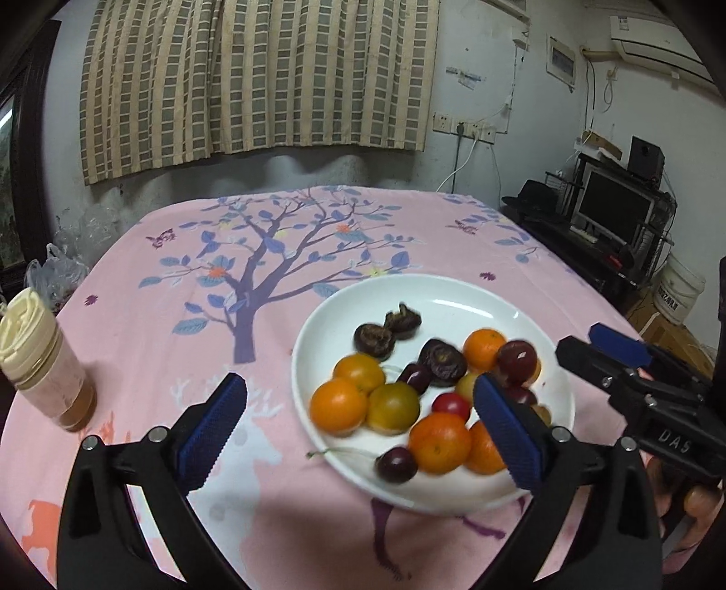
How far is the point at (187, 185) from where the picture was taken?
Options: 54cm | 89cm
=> 89cm
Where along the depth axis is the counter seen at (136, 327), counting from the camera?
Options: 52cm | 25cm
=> 25cm
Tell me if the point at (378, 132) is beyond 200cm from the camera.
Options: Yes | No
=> No
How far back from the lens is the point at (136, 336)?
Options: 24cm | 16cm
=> 24cm
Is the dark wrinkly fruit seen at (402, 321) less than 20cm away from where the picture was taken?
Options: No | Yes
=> No
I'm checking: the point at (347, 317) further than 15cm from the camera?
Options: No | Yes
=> Yes
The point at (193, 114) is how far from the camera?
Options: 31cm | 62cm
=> 62cm
